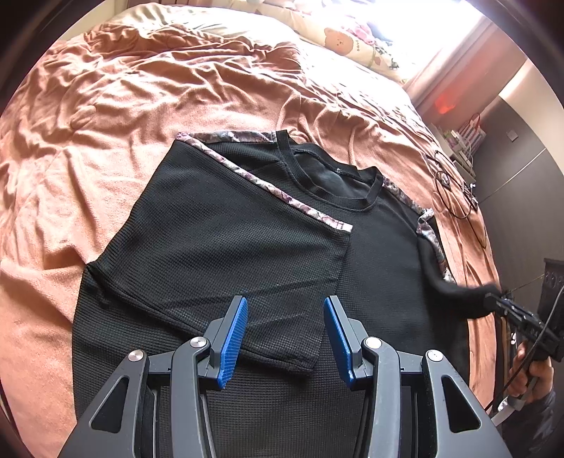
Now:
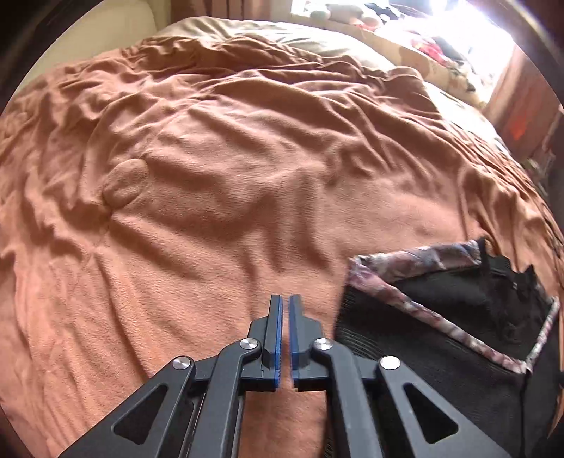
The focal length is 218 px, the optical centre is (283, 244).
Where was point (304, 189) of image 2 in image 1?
[163, 110]
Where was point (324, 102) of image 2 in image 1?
[192, 69]
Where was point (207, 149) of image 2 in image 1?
[124, 98]
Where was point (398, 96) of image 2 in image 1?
[272, 61]
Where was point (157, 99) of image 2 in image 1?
[104, 74]
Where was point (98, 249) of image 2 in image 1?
[65, 148]
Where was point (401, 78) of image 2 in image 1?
[279, 48]
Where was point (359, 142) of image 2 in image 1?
[203, 88]
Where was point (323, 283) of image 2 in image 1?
[161, 146]
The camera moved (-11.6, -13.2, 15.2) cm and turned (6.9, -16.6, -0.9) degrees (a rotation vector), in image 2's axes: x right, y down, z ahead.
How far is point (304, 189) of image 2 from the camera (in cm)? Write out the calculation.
In image 1: (163, 110)
Lens distortion: too large to triangulate
Depth by eye ≈ 16.2 cm
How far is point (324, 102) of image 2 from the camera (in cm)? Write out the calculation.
In image 1: (192, 69)
Lens distortion: too large to triangulate
Depth by eye ≈ 19.5 cm
